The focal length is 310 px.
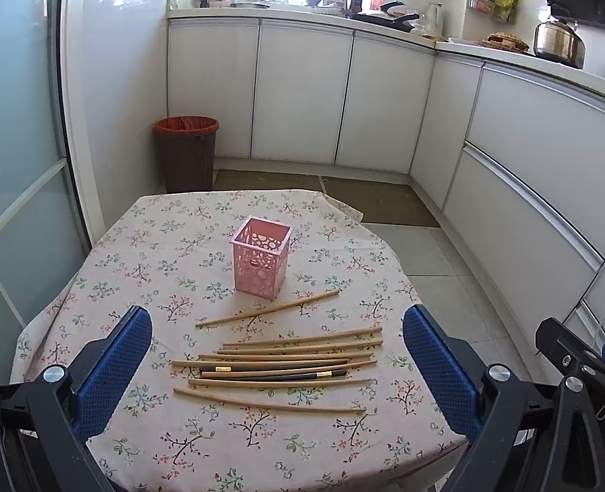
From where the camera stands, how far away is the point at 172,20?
96.5 centimetres

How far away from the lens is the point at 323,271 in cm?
56.6

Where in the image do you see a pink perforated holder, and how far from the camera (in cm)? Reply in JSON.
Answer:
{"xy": [262, 257], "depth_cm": 44.4}

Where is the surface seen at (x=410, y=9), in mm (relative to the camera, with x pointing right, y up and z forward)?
(651, 1316, 1302)

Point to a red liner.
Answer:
(186, 124)

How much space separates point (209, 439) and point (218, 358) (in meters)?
0.118

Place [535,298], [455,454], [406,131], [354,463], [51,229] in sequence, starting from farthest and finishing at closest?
1. [406,131]
2. [535,298]
3. [51,229]
4. [455,454]
5. [354,463]

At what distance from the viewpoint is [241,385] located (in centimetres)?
36.0

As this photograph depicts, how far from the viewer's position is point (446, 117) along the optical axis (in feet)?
3.725

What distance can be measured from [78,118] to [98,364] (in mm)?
550

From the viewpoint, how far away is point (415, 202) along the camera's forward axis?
56.86 inches

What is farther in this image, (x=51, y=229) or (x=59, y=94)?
(x=51, y=229)

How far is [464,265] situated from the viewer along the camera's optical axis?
1084 millimetres

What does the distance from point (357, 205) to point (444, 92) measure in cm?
64.7

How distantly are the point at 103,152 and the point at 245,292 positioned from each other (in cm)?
61.9

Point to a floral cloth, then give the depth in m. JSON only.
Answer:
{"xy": [159, 246], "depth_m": 0.555}

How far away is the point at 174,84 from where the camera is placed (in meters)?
1.146

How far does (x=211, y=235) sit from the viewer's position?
1.984 ft

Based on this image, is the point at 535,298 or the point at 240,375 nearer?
the point at 240,375

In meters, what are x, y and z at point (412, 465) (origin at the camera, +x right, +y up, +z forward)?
(0.142, -0.278, 0.300)
